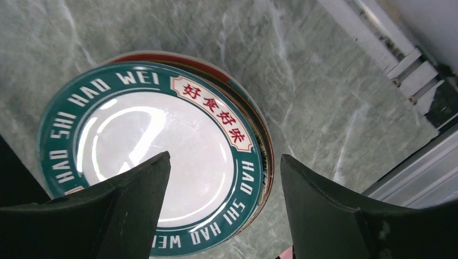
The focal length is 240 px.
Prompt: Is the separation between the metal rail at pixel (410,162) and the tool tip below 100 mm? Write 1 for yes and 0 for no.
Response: 0

